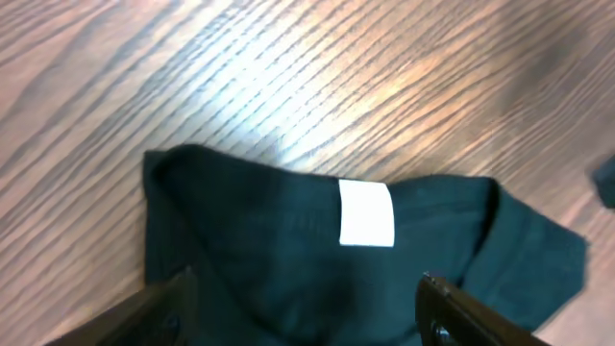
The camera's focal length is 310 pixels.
Give me the depth of the spot at pixel (52, 331). In centimeters, please. A rough figure will do. -> 17 cm
Along the viewing direction, how far away is the shirt seen at (270, 251) (centimeters)? A rough figure will do. -> 18 cm
Of the spot at pixel (133, 312) and the spot at pixel (115, 229), which sits deeper in the scene? -> the spot at pixel (115, 229)
How far off is the label seen at (365, 213) from whoever took this picture (centimeters)? A rough figure will do. -> 18 cm
i need the depth for the spot at pixel (76, 276)
In centimeters, please. A rough figure will do. -> 17 cm
Estimate how far from the lens the spot at pixel (426, 266) is. In centimeters, please. A rough figure will do. -> 19 cm
How far does the spot at pixel (469, 216) lie from the point of view of this shot (centimeters)? A rough figure will do. -> 19 cm
